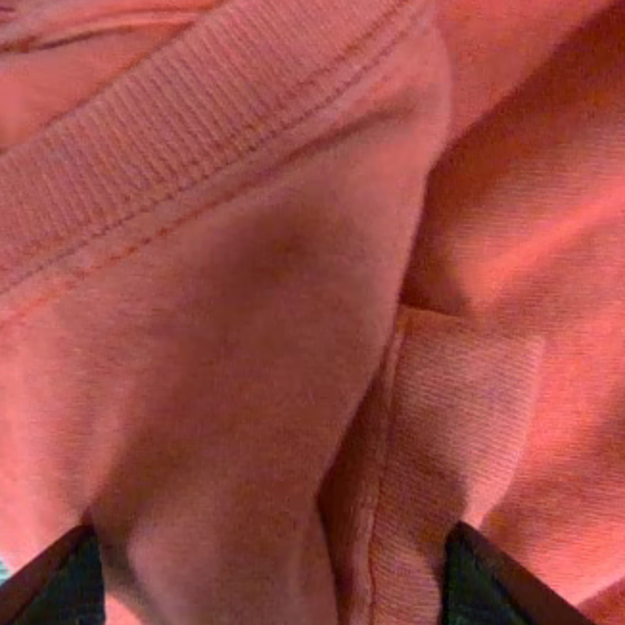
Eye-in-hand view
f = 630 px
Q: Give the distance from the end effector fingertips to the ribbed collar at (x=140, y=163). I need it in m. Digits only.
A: 0.061
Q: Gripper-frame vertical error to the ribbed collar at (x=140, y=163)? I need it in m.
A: up 0.055
